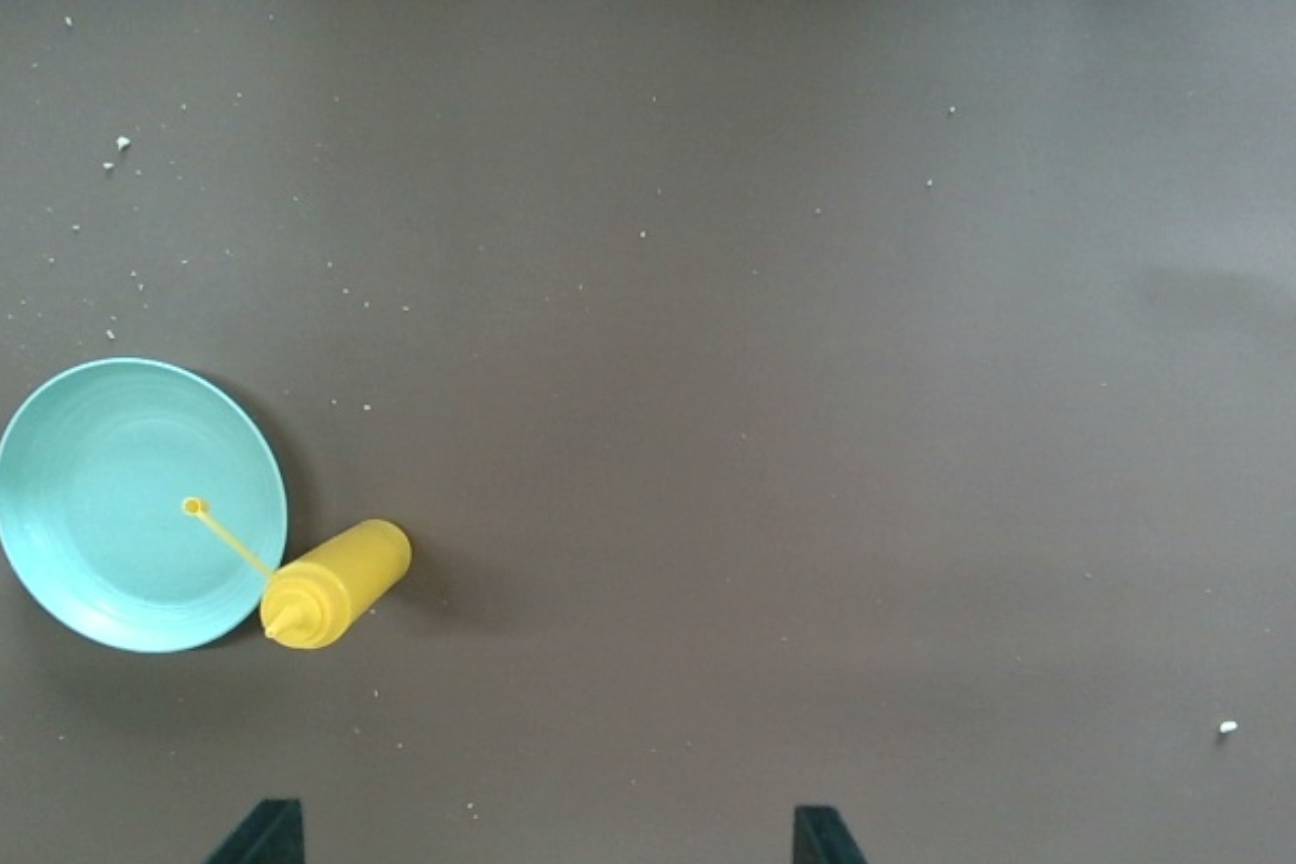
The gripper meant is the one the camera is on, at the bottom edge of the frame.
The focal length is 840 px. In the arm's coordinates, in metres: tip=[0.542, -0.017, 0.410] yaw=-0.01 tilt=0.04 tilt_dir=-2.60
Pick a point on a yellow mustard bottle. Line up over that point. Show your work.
Yellow mustard bottle: pixel (333, 582)
Spot straight below the gripper: (608, 527)
Offset right in the picture: about -0.142 m
Offset up in the picture: about -0.009 m
Picture right, in the arm's axes = (cos(yaw), sin(yaw)) = (cos(-0.01), sin(-0.01)) = (1.000, -0.010)
Picture up, in the arm's axes = (-sin(yaw), cos(yaw)) = (0.010, 1.000)
Move = offset right * picture right + offset up * picture up = -0.142 * (1.000, -0.010) + (-0.009) * (0.010, 1.000) = (-0.142, -0.008) m
Target = tip + move = (0.542, -0.017) + (-0.142, -0.008) = (0.400, -0.025) m
Length of the move = sqrt((-0.142)^2 + (-0.008)^2) = 0.142 m
Already lined up (within 0.02 m)? 0.142 >= 0.02, so no
